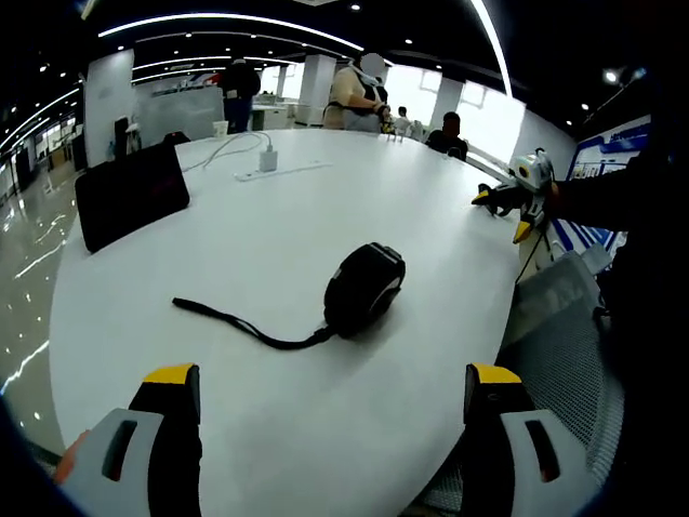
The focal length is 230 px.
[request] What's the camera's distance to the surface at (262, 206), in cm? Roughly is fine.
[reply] 41 cm
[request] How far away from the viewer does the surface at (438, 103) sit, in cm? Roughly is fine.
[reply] 409 cm
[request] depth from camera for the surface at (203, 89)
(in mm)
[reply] 753 mm
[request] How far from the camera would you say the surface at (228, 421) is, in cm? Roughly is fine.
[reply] 14 cm
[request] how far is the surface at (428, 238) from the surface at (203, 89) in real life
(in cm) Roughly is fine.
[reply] 124 cm
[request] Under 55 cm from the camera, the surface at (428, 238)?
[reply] Yes
